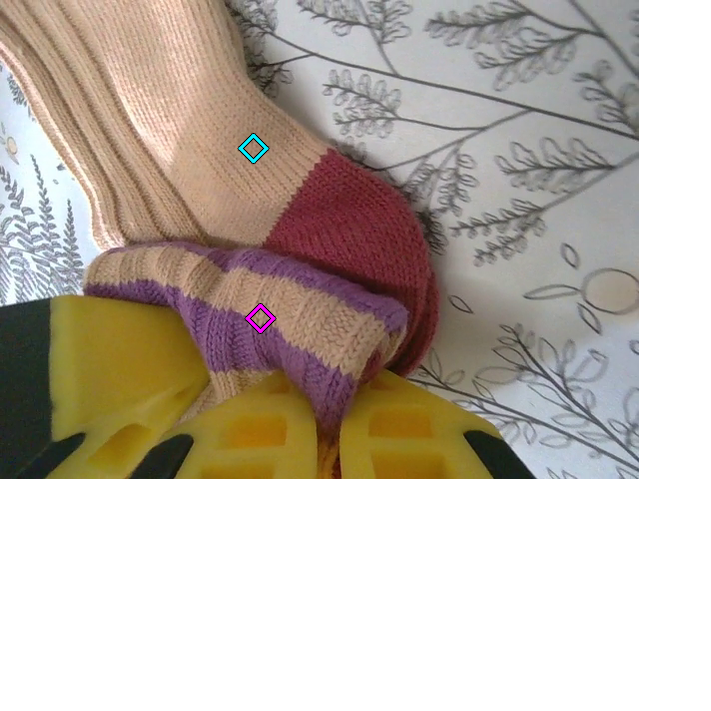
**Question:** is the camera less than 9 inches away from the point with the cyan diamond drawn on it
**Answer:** yes

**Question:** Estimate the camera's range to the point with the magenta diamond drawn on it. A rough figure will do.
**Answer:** 3 inches

